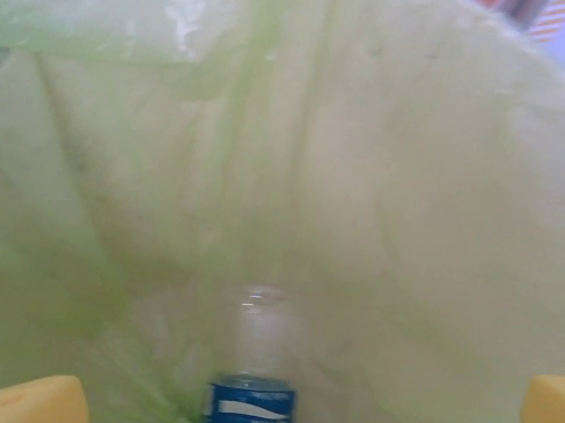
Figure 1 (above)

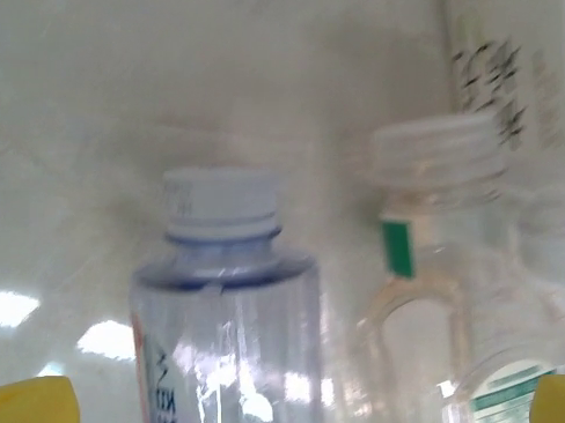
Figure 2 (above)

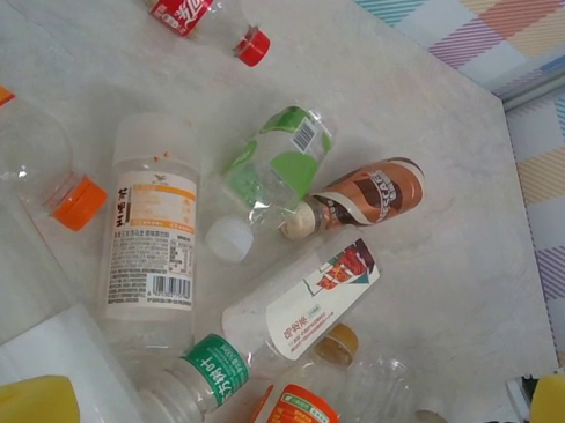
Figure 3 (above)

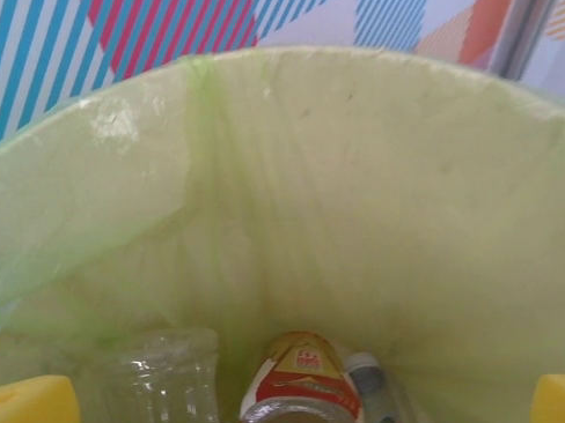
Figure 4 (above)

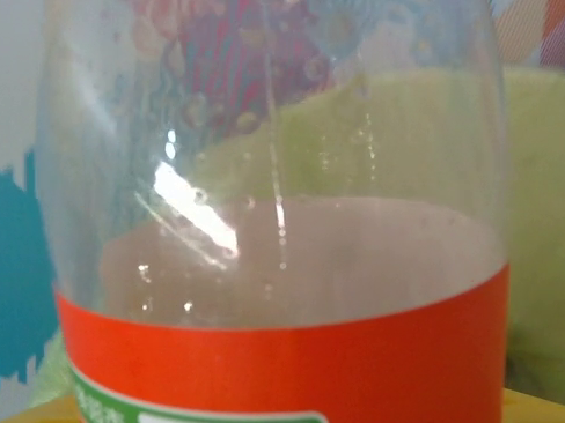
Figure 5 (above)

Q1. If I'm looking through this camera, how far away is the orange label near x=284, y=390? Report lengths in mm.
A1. 43 mm

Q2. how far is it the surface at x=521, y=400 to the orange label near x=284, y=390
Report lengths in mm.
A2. 50 mm

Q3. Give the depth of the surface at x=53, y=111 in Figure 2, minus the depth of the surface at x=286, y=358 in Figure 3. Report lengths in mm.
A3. -156 mm

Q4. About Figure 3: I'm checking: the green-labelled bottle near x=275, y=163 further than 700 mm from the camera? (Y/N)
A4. N

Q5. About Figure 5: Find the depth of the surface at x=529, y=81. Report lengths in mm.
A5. 173 mm

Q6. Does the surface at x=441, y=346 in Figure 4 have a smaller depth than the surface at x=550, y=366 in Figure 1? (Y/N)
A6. N

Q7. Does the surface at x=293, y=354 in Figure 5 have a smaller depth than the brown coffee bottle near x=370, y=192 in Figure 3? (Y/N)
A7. Y

